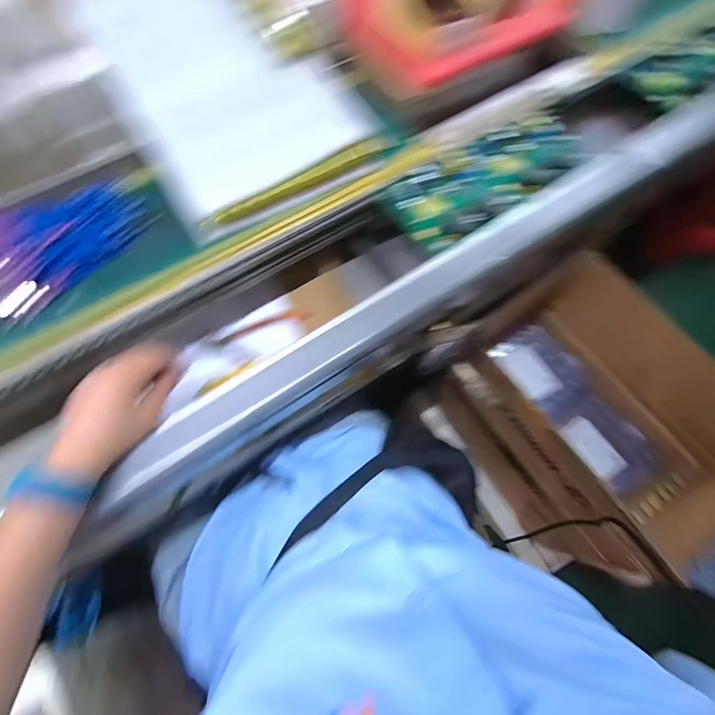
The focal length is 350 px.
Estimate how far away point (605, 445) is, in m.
0.64
